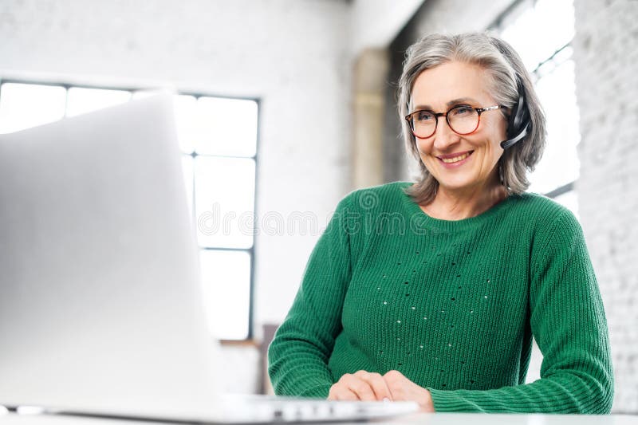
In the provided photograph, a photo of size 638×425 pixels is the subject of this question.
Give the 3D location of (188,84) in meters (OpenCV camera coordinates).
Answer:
(-1.43, -1.40, 6.82)

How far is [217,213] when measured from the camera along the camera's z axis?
6.57 m

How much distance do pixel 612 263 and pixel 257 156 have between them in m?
4.24

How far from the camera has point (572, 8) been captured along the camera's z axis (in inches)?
161

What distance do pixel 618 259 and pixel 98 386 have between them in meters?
3.40

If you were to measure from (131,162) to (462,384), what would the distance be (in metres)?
0.91

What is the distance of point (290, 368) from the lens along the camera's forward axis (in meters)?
1.24

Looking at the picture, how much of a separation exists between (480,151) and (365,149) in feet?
17.9

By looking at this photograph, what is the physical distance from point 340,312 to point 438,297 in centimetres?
23

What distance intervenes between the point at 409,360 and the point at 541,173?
362 cm

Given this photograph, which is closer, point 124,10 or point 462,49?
point 462,49

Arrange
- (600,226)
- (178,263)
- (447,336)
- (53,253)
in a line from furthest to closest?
1. (600,226)
2. (447,336)
3. (53,253)
4. (178,263)

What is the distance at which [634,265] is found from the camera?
10.8 ft

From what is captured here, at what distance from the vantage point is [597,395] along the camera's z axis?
3.49 feet

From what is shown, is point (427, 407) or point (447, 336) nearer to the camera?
point (427, 407)

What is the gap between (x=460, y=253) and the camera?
1.34m

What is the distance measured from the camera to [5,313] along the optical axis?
2.12 feet

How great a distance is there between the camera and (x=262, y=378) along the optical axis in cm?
633

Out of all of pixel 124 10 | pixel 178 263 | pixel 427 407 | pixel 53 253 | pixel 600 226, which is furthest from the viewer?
pixel 124 10

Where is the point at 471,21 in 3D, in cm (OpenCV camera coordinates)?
(136, -170, 552)

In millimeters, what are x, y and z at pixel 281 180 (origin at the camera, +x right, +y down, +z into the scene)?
(-405, -349, 6801)

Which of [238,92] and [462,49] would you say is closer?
[462,49]

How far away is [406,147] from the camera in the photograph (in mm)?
1589
